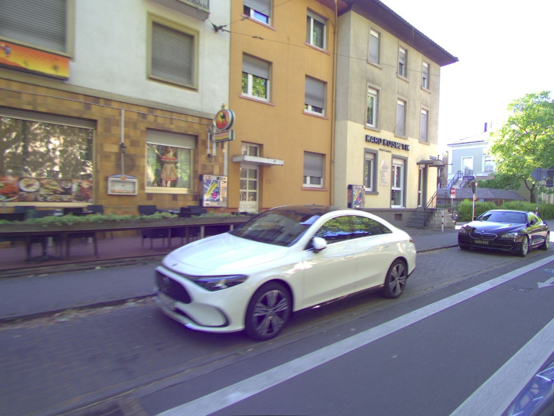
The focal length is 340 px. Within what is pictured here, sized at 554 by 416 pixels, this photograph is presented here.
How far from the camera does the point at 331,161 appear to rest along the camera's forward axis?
1562cm

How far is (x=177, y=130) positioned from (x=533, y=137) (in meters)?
41.0

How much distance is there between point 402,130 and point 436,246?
883 cm

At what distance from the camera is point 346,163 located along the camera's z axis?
1526cm

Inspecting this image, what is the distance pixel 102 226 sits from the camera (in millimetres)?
6375

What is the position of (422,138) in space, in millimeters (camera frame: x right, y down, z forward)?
(8236, -3761, 19562)

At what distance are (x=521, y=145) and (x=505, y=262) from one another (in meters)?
36.8

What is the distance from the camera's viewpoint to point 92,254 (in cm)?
676

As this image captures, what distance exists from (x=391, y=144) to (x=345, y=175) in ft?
12.9

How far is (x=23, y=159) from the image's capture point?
331 inches

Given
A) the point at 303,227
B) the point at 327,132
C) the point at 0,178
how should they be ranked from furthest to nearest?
the point at 327,132 → the point at 0,178 → the point at 303,227

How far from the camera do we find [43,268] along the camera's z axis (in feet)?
19.3

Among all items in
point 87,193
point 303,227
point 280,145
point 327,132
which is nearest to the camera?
point 303,227

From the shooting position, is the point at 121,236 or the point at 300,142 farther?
the point at 300,142

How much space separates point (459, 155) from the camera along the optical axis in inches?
1946

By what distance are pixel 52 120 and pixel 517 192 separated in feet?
135

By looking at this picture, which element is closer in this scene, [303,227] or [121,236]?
[303,227]

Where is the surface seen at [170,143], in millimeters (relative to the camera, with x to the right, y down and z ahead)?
(-3395, -1979, 10870)

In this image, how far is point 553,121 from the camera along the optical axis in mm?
36187

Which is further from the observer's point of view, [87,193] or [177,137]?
[177,137]

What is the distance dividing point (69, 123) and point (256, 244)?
24.4ft

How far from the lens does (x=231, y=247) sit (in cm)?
432

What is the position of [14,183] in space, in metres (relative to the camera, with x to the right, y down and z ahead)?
(-6.43, -0.58, 8.28)
